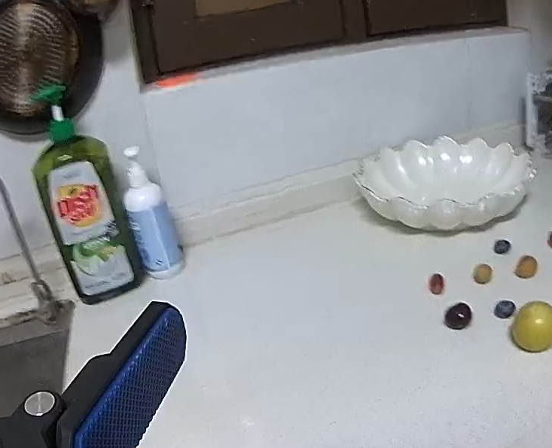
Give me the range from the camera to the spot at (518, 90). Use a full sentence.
The z-distance from the camera to the spot at (518, 90) is 33.7 inches.
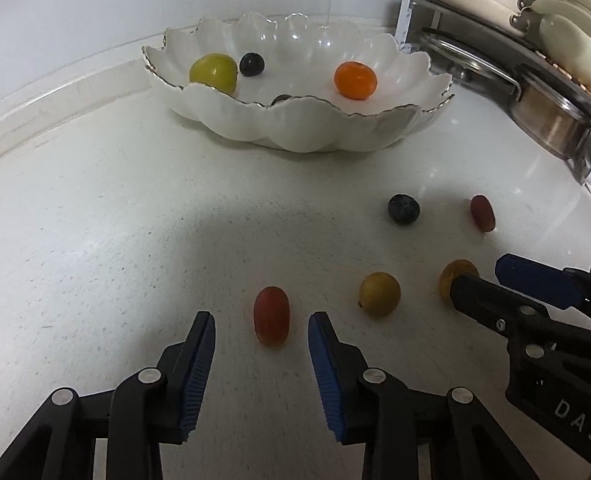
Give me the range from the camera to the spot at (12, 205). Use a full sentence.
The z-distance from the camera to the spot at (12, 205) is 6.8 inches.
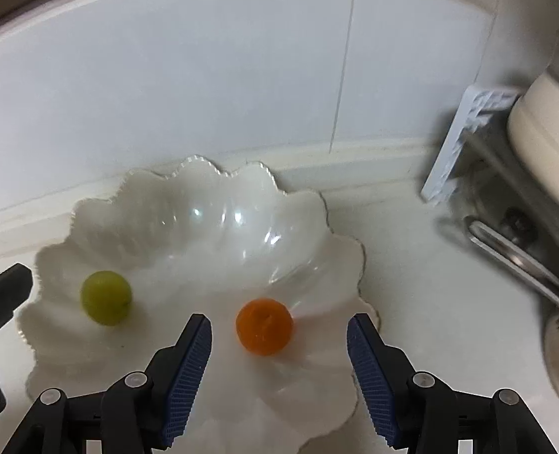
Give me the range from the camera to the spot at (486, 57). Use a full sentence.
The z-distance from the camera to the spot at (486, 57) is 10.6 inches.
